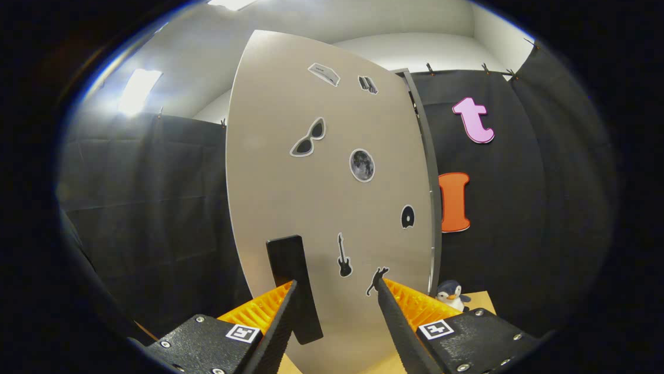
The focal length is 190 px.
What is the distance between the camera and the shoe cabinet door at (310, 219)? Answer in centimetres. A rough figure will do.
~17 cm

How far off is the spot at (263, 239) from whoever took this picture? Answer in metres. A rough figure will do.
~0.14 m

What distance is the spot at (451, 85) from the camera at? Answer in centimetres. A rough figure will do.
~77 cm

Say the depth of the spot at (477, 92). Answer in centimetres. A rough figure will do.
~70 cm

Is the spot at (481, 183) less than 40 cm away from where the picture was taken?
No

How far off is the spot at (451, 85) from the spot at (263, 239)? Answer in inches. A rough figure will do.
~47 in

